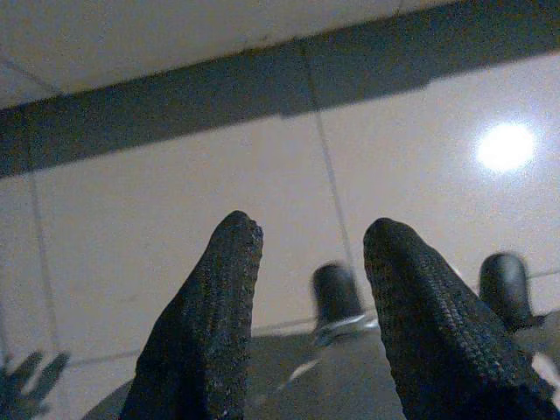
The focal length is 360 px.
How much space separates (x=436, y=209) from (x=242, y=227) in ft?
1.958

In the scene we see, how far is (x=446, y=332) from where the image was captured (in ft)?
0.201

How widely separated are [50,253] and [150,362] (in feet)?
2.416

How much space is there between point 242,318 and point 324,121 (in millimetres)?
606

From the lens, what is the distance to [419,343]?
0.068 metres

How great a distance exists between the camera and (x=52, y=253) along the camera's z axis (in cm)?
66.5

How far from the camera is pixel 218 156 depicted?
657mm

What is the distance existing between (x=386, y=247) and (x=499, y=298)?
545mm

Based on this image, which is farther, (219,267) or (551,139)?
(551,139)

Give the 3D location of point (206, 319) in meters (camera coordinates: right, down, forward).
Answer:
(-0.014, 0.020, 0.065)

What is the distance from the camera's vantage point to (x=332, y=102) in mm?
641

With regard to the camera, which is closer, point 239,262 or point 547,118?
point 239,262

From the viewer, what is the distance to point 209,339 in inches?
2.46

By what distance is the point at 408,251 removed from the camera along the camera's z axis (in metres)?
0.079

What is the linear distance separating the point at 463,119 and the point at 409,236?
641 mm

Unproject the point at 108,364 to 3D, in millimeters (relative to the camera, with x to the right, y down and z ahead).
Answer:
(-320, 284, 644)

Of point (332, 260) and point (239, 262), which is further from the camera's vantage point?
point (332, 260)

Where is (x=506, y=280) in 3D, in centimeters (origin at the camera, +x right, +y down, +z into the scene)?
(33.9, 10.6, 52.6)

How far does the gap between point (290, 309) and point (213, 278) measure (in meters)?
0.567

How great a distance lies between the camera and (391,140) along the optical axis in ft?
2.071

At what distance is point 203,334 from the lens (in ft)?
0.206
